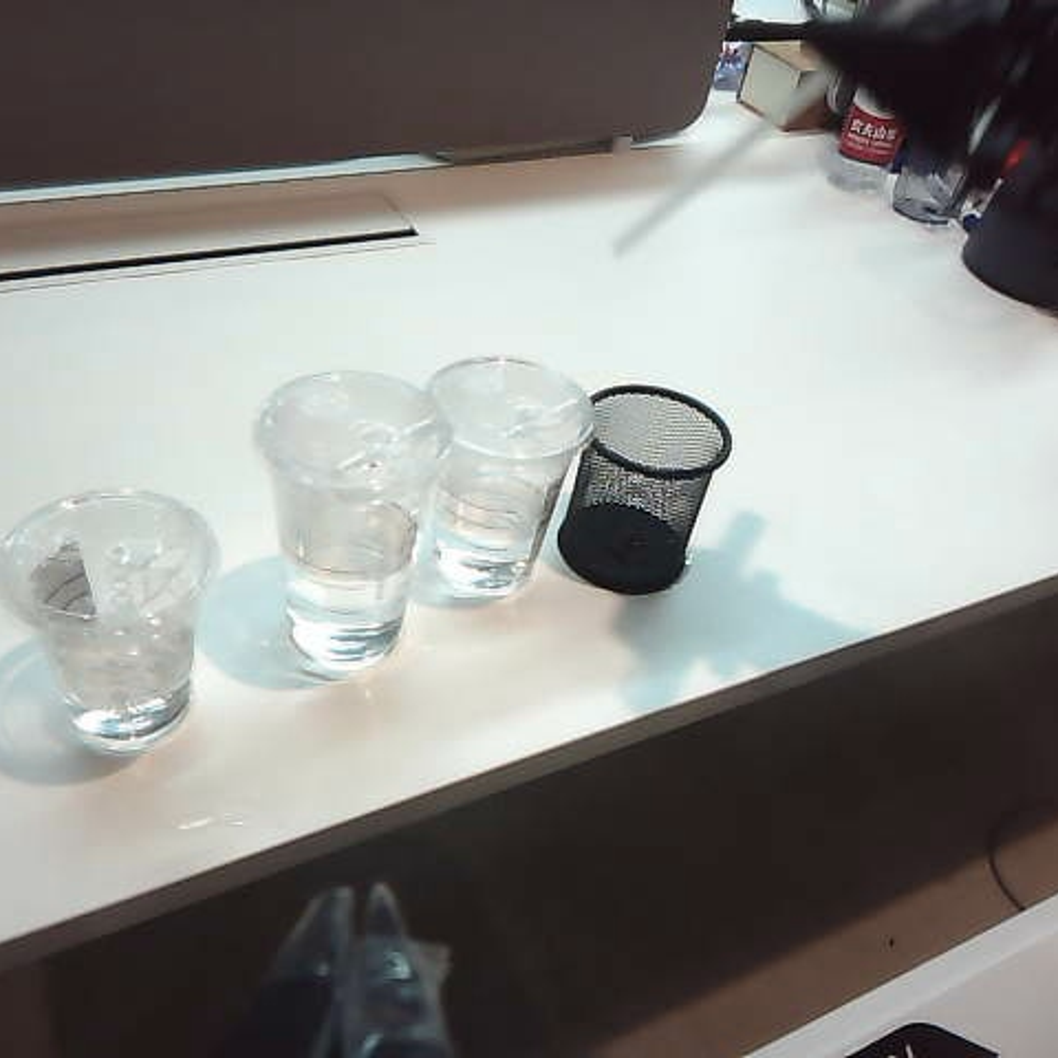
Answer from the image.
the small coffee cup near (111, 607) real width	3 inches
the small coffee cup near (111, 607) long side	5 inches
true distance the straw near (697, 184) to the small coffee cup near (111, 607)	36 inches
